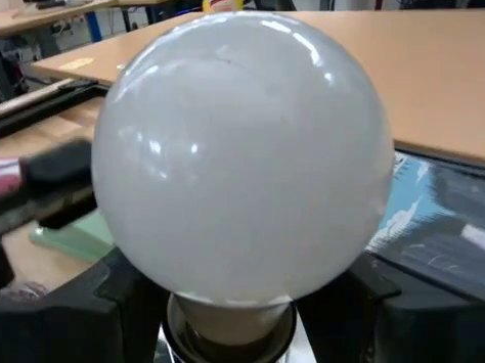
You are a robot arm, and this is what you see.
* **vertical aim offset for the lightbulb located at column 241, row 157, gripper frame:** 3.9 cm up
